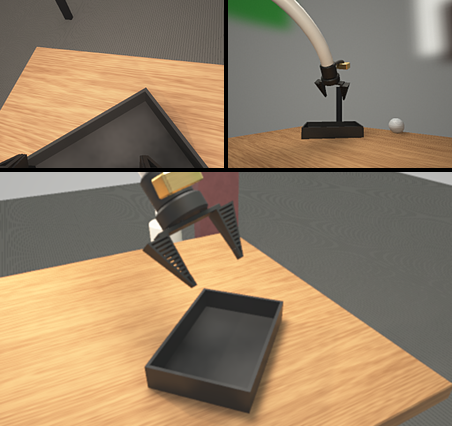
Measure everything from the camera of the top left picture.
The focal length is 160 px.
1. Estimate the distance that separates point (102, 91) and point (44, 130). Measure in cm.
12.8 cm.
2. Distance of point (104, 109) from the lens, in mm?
290 mm.
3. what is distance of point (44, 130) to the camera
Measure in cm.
29.1 cm.
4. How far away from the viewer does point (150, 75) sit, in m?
0.307 m.
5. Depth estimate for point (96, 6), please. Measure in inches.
74.9 in.
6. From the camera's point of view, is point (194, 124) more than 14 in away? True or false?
False.
